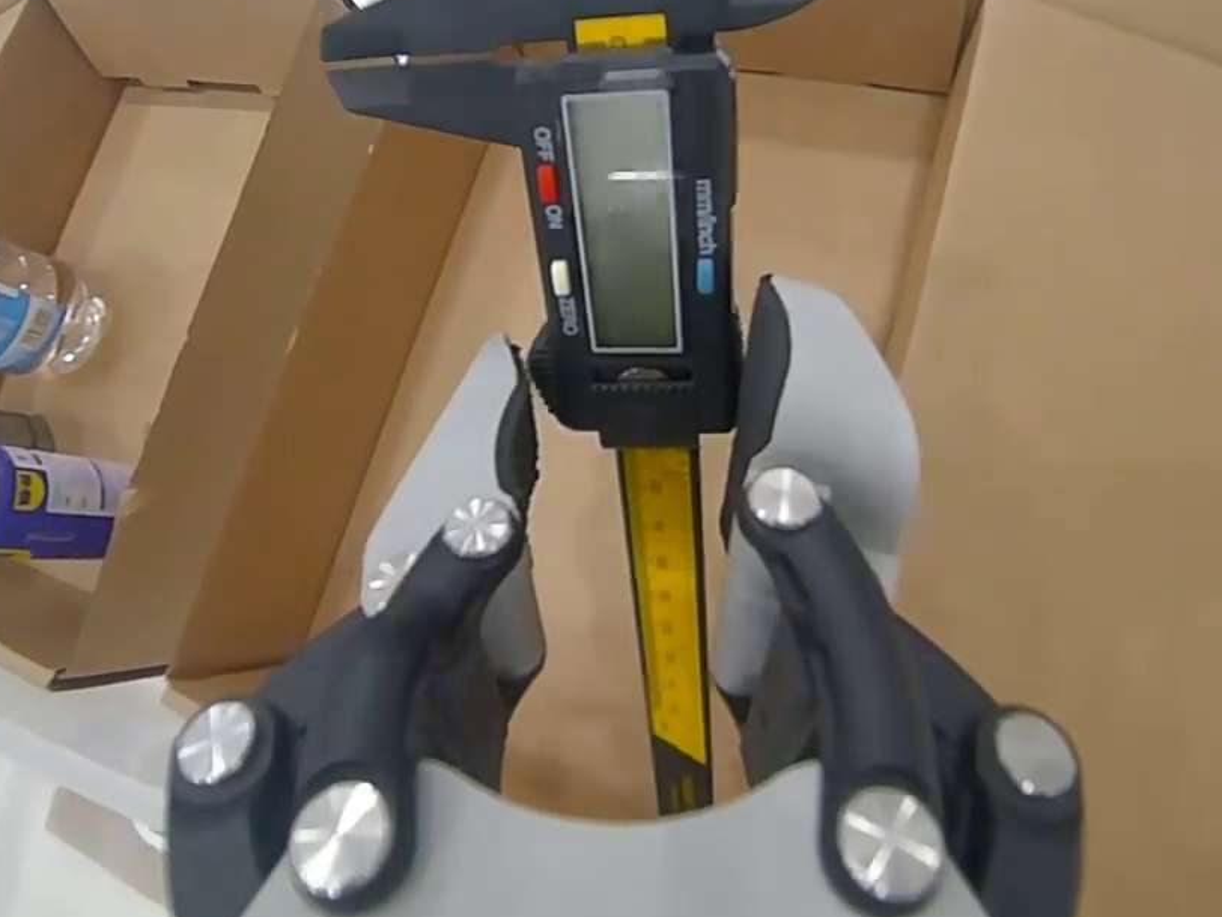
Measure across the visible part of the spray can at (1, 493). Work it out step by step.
True size ≈ 4.2 cm
Edges: (0, 554), (3, 446)
Apparent size = √((3 - 0)² + (554 - 446)²) = 108 px
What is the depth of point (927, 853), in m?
0.055
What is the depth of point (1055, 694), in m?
0.186
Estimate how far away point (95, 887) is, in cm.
30.3
